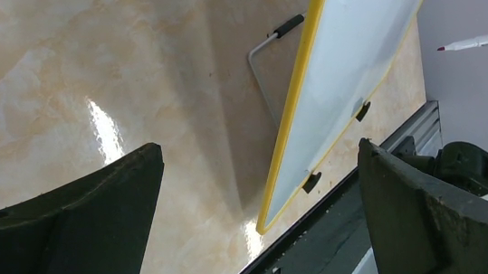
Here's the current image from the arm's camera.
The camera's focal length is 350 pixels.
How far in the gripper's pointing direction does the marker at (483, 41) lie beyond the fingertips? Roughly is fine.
Roughly 185 mm ahead of the tips.

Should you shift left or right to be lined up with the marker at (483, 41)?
Right for the marker at (483, 41).

